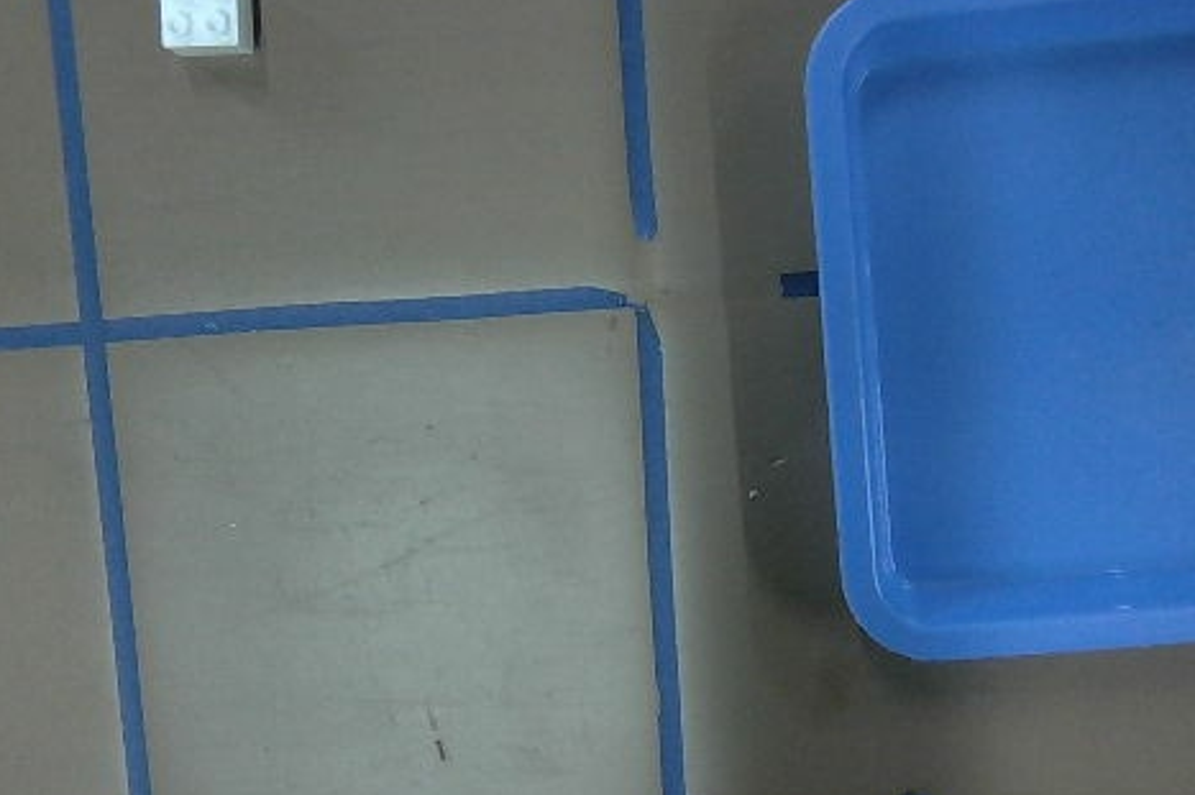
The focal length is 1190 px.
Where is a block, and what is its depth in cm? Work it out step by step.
Pixel: (205, 8)
Endpoints: (160, 13), (257, 8)
Span in pixels = √((257 − 160)² + (13 − 8)²) = 97 px
Real span ≈ 3.9 cm
Distance from the camera = focal length × real span ÷ span in pixels = 1190 × 3.9 ÷ 97 = 47.8 cm
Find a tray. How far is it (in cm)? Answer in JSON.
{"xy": [853, 318], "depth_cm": 46.3}
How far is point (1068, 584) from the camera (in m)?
0.496
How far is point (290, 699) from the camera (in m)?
0.528
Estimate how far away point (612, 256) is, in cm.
50.0
